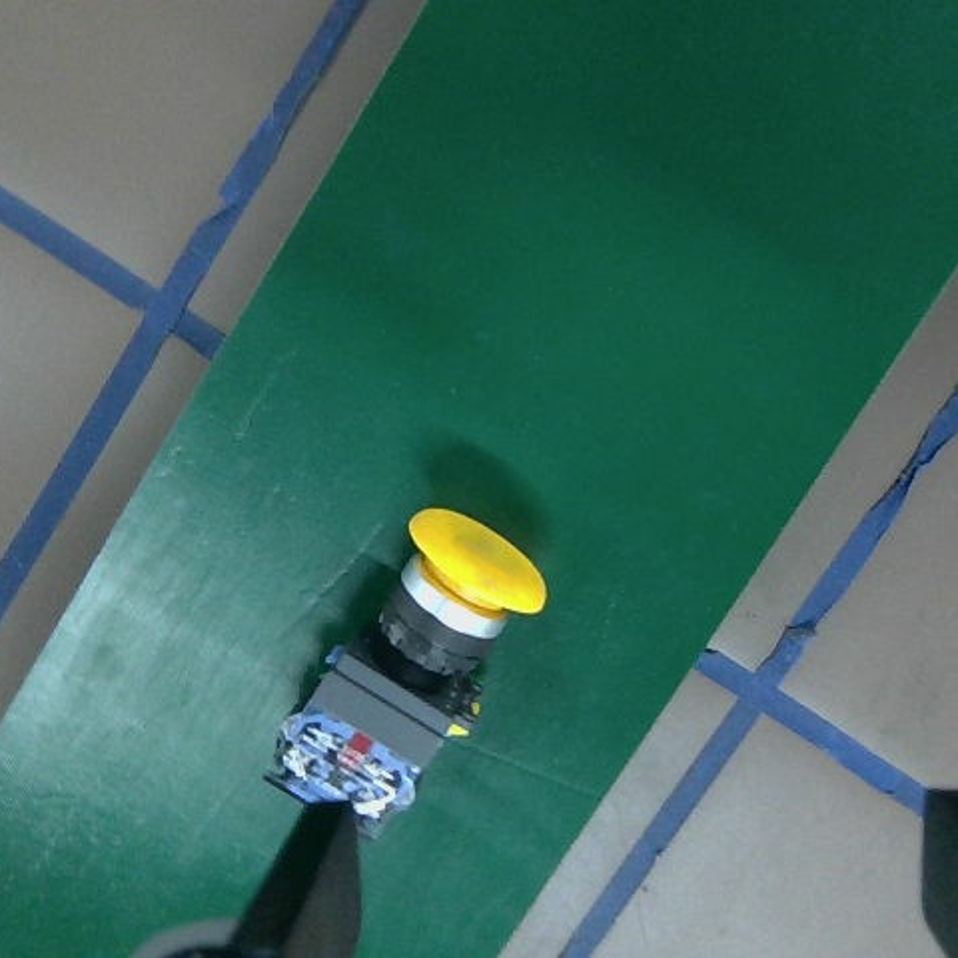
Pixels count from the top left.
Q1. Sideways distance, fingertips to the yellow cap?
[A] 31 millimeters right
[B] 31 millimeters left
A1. B

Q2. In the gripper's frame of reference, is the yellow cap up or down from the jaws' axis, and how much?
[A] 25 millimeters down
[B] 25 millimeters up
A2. B

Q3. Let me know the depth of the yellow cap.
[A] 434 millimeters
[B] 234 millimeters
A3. B

